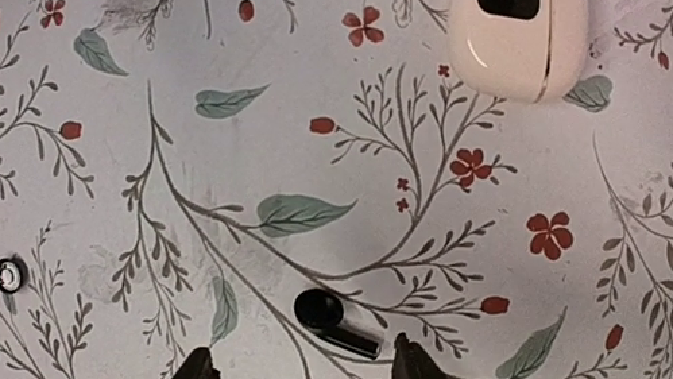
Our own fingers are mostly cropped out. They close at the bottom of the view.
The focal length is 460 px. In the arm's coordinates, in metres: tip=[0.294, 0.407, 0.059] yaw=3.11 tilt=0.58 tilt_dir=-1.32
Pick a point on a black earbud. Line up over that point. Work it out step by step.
Black earbud: at (320, 312)
Where the gripper would land: (333, 307)
Error right in the image ≈ -0.005 m
Error up in the image ≈ -0.002 m
Image right, in the arm's axes = (cos(yaw), sin(yaw)) = (cos(3.11), sin(3.11)) = (-1.000, 0.032)
Image up, in the arm's axes = (-sin(yaw), cos(yaw)) = (-0.032, -1.000)
Move = error right * image right + error up * image up = -0.005 * (-1.000, 0.032) + (-0.002) * (-0.032, -1.000) = (0.005, 0.002) m
Goal = tip + move = (0.294, 0.407) + (0.005, 0.002) = (0.299, 0.409) m
Distance to move = sqrt(0.005^2 + 0.002^2) = 0.005 m
Lined up before the move (within 0.02 m)? 0.005 < 0.02, so yes
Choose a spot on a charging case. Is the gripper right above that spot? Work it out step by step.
Charging case: at (518, 38)
Where the gripper would land: (333, 307)
Error right in the image ≈ 0.058 m
Error up in the image ≈ 0.079 m
Image right, in the arm's axes = (cos(yaw), sin(yaw)) = (cos(3.11), sin(3.11)) = (-1.000, 0.032)
Image up, in the arm's axes = (-sin(yaw), cos(yaw)) = (-0.032, -1.000)
Move = error right * image right + error up * image up = 0.058 * (-1.000, 0.032) + 0.079 * (-0.032, -1.000) = (-0.061, -0.077) m
Goal = tip + move = (0.294, 0.407) + (-0.061, -0.077) = (0.233, 0.330) m
Distance to move = sqrt((-0.061)^2 + (-0.077)^2) = 0.098 m
Lined up (within 0.02 m)? 0.098 >= 0.02, so no
